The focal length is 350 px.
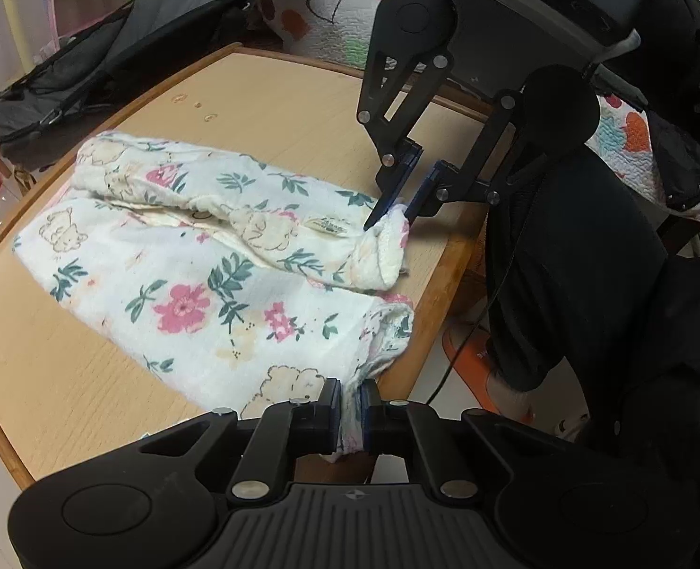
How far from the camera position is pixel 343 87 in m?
0.339

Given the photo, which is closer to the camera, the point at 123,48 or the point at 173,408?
the point at 173,408

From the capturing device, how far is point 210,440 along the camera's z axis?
0.245 feet

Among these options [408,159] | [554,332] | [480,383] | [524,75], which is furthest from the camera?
[480,383]

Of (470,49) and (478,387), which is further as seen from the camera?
(478,387)

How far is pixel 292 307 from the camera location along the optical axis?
0.184 m

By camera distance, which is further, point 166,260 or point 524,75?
point 166,260

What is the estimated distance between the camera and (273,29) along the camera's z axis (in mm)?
888

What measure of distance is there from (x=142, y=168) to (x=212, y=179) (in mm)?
63

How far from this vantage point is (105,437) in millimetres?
149

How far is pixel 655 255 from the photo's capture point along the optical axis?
0.267m

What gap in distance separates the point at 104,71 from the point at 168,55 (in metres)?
0.120

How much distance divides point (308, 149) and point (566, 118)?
19.9 centimetres

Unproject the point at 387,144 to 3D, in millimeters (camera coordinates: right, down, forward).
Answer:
(20, -78, 186)

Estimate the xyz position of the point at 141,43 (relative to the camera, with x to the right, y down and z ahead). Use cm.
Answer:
(-33.3, -39.1, 39.3)

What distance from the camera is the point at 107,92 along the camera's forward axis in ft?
1.255

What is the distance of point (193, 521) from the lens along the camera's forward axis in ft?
0.146

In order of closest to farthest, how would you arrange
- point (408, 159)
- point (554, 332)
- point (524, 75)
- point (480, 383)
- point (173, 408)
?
1. point (524, 75)
2. point (173, 408)
3. point (408, 159)
4. point (554, 332)
5. point (480, 383)

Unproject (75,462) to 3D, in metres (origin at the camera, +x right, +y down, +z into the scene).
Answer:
(-0.160, 0.099, 0.138)

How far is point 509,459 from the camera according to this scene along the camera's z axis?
6.3 cm

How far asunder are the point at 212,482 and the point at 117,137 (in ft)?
0.971

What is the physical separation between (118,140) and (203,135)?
0.263 feet

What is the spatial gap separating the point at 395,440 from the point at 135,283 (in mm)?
157
